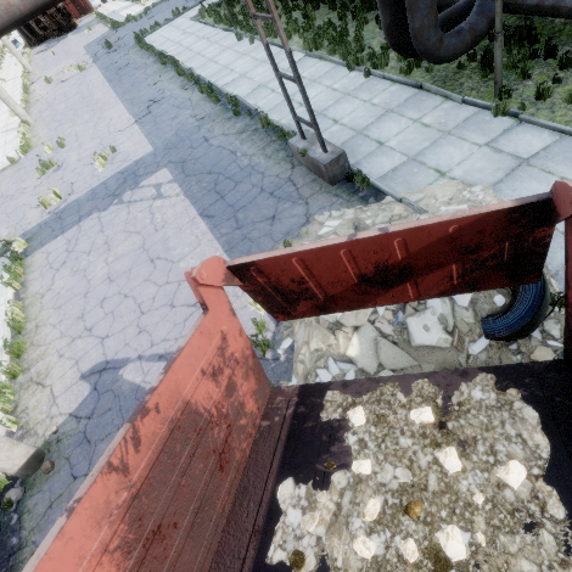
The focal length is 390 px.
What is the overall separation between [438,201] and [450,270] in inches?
150

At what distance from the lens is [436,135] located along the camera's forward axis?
27.6ft

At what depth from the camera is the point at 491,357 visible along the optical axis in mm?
4696

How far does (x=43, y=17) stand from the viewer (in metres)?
45.0

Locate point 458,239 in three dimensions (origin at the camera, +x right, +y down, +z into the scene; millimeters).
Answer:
(1524, -412, 3329)

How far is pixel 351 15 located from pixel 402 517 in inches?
681

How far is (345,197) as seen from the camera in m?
8.34

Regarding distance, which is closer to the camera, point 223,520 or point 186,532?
point 186,532

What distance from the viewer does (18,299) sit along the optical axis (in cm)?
1113

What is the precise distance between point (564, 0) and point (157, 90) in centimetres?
1583

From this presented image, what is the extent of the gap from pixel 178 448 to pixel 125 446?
508 mm

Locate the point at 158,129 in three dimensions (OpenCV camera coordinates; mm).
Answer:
(-4748, -5917, 15162)

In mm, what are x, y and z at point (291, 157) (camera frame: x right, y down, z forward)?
(179, -3352, 10207)

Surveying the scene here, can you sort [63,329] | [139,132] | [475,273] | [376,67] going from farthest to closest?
[139,132]
[376,67]
[63,329]
[475,273]

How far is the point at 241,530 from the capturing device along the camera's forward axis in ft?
10.3

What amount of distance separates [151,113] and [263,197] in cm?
996

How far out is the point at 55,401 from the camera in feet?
26.3

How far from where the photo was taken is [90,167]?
607 inches

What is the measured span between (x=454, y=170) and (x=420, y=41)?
2903 mm

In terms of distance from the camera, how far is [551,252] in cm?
562

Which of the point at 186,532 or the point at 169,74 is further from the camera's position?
the point at 169,74

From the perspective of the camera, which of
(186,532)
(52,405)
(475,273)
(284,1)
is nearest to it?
(186,532)

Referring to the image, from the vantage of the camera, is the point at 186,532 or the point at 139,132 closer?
the point at 186,532
